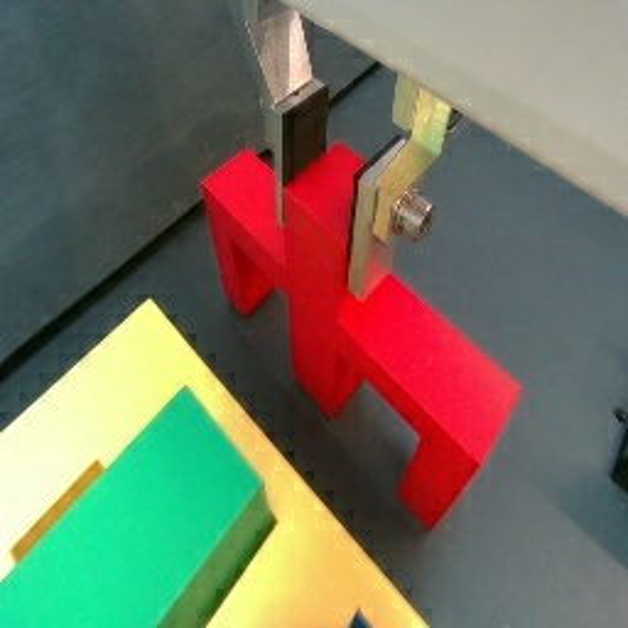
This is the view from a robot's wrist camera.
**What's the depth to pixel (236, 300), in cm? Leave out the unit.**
23.5

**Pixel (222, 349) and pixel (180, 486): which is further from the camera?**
pixel (222, 349)

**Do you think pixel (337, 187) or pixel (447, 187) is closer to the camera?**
pixel (337, 187)

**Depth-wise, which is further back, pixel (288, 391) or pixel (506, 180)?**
pixel (506, 180)

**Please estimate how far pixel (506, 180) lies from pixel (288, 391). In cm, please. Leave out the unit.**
21.9

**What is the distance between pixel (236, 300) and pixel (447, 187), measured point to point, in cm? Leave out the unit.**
17.8

